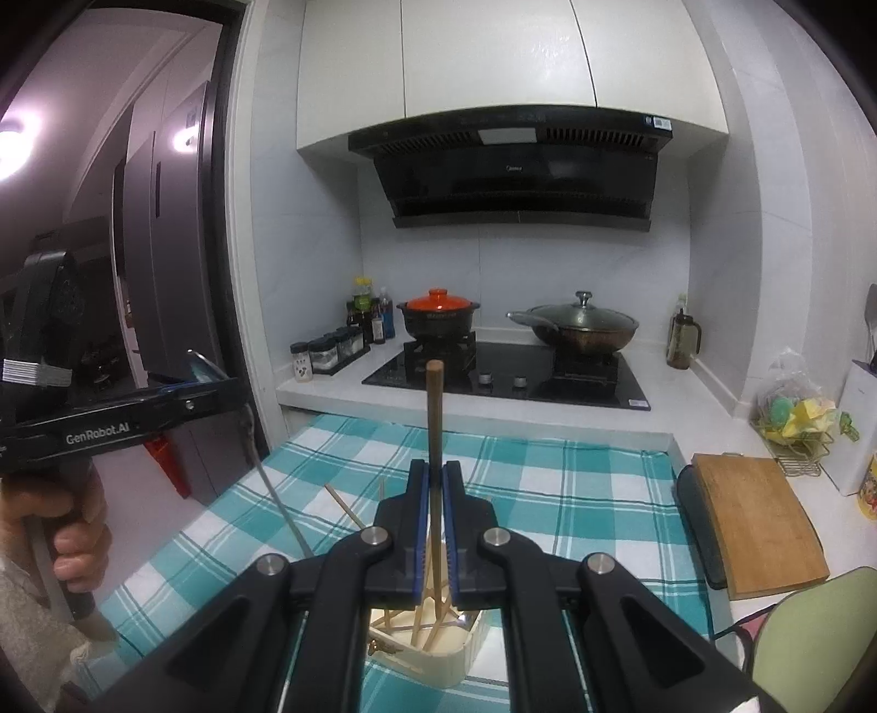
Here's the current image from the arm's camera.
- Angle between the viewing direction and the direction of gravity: 71°
